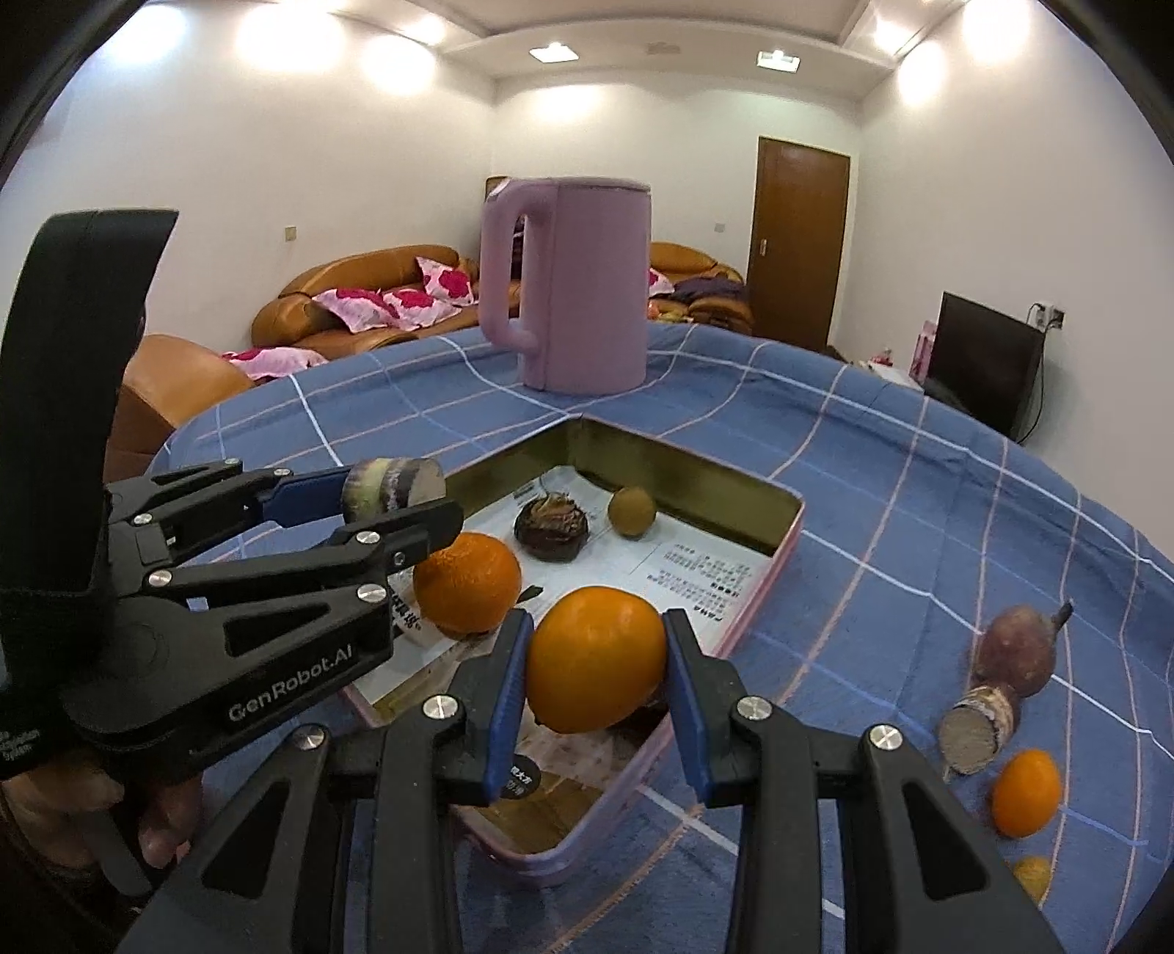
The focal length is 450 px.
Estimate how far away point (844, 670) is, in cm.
17.2
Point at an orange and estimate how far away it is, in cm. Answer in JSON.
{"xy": [596, 657], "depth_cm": 9.7}
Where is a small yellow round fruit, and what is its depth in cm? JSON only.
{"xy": [629, 511], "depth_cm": 23.7}
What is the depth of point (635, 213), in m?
0.352
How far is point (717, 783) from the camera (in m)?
0.062
